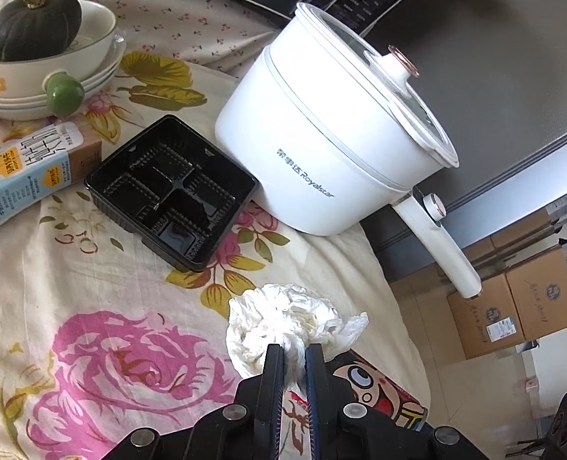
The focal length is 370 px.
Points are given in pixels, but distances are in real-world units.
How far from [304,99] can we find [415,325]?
982 mm

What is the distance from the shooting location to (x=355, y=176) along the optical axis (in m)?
0.26

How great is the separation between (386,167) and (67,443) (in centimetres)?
32.1

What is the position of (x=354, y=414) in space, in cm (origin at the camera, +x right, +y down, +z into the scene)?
(1.7, 4.4, 6.2)

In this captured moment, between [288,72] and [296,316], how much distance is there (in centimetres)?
20.3

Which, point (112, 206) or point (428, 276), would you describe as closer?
point (112, 206)

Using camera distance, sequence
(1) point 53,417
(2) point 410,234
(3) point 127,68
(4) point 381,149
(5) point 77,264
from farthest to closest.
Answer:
(2) point 410,234, (3) point 127,68, (4) point 381,149, (5) point 77,264, (1) point 53,417

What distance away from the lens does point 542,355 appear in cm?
176.5

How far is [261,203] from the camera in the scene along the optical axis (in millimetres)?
301

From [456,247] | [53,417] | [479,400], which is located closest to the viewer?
[53,417]

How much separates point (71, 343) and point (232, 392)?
0.408 ft

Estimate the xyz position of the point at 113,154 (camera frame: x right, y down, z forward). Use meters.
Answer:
(-0.132, -0.064, 0.207)

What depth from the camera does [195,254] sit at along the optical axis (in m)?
0.24

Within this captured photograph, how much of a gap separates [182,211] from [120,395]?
0.16 m

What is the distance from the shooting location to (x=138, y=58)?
319mm

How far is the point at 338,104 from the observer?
0.715 feet

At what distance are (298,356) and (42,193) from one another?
21.3 centimetres

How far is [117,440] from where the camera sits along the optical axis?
136mm

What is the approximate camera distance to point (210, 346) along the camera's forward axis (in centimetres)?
21.4

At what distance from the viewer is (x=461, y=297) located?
1190mm

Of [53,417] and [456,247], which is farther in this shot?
[456,247]

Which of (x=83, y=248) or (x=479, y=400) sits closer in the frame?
(x=83, y=248)

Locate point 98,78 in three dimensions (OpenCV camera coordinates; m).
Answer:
(-0.173, -0.151, 0.221)
